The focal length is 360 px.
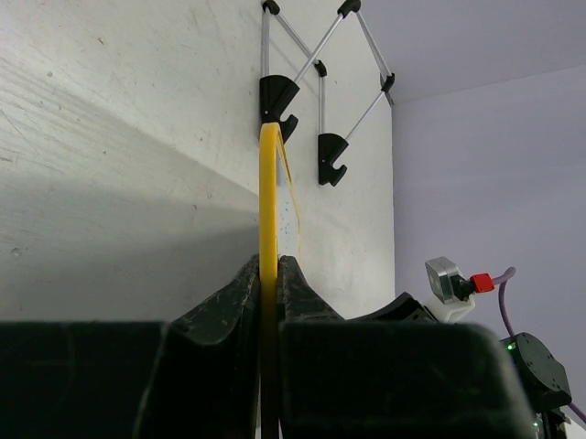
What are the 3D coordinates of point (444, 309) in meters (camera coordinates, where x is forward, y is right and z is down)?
(0.378, 0.168, 0.092)

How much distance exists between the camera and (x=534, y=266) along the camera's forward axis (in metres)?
0.752

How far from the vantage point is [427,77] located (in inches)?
34.67

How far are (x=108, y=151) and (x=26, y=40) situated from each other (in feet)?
0.212

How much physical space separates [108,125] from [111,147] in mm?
13

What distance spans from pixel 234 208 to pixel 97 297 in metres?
0.143

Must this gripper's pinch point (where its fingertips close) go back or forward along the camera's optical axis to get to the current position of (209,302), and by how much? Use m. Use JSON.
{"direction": "back", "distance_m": 0.056}

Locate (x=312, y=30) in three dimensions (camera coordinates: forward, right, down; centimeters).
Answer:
(49.8, 3.7, -26.9)

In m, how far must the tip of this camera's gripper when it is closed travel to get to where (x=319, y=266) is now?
0.325

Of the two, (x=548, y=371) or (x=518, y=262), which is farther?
(x=518, y=262)

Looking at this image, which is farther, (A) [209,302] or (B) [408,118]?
(B) [408,118]

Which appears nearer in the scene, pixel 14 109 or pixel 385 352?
pixel 385 352

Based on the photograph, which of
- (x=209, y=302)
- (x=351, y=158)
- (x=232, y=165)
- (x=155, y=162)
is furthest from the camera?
(x=351, y=158)

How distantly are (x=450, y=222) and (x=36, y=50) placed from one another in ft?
2.794

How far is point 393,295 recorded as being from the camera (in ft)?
2.662

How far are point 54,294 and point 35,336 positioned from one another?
0.587 ft

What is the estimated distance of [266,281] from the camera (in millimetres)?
113

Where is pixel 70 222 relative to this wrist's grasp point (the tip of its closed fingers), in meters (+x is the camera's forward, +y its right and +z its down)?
(0.042, -0.110, -0.017)

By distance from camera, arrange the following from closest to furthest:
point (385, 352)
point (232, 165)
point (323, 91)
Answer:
point (385, 352) → point (232, 165) → point (323, 91)

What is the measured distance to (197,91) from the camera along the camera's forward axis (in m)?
0.285

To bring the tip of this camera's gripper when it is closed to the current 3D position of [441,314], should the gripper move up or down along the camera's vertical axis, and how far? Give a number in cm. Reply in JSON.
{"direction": "down", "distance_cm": 8.0}

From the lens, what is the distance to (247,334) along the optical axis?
0.080 meters

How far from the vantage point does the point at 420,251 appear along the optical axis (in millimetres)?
869

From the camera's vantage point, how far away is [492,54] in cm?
79.0

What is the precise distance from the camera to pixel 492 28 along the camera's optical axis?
722 mm

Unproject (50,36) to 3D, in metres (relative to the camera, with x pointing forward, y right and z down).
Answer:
(0.188, -0.125, -0.099)

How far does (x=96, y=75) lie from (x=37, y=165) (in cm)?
6.8
